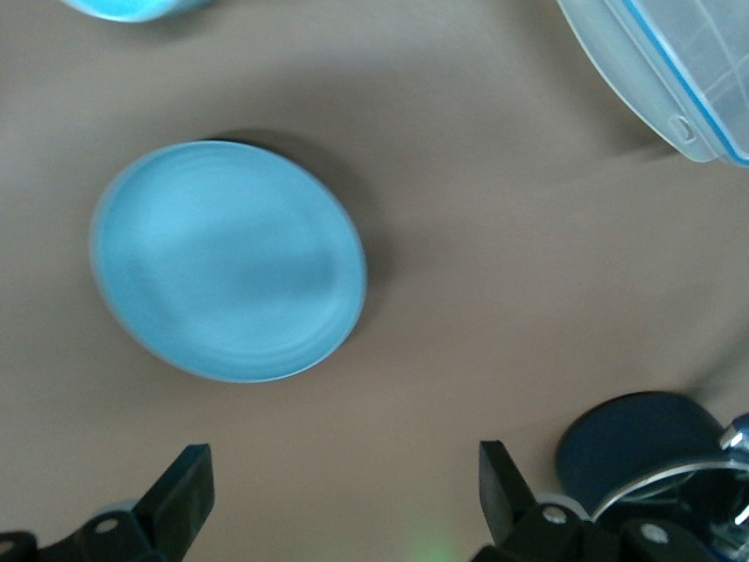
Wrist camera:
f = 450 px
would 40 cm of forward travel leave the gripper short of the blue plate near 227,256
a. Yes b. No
b

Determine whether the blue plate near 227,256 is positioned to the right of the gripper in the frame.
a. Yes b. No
b

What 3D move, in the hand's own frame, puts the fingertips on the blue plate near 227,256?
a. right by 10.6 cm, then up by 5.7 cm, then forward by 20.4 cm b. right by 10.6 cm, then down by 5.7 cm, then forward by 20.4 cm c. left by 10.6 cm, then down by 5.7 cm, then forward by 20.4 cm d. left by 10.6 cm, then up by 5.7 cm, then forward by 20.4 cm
d

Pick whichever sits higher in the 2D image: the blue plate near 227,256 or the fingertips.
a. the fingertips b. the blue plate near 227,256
b

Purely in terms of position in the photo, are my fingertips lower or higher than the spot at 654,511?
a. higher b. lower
a

